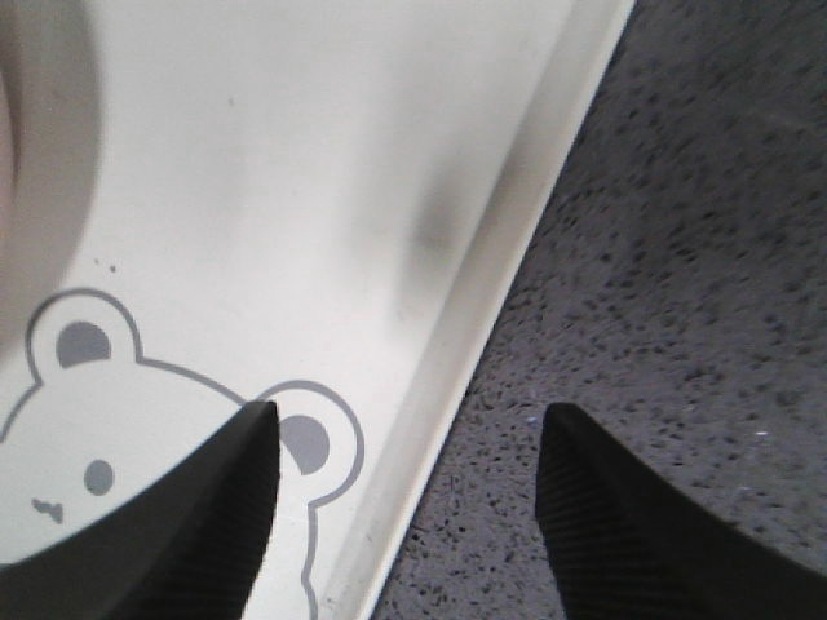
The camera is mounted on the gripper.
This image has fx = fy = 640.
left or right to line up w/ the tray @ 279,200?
Left, judging by the image.
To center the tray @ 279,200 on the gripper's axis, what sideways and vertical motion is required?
Shift 3.7 cm left and 3.0 cm up.
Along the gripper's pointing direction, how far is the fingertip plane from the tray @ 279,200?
7.3 cm forward.
